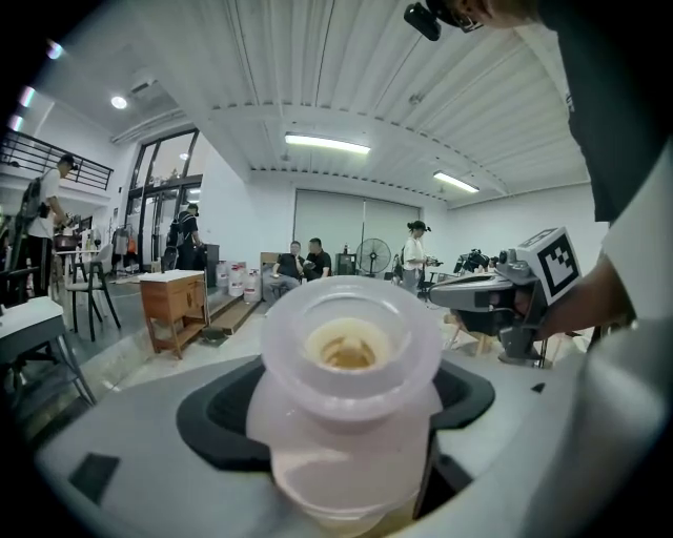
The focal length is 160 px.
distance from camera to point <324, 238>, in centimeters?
371
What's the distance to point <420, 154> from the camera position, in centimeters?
217
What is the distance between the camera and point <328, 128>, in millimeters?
1757
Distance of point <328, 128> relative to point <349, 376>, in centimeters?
263
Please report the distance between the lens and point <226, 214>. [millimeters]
3070
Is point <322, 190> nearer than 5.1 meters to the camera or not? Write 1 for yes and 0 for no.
1
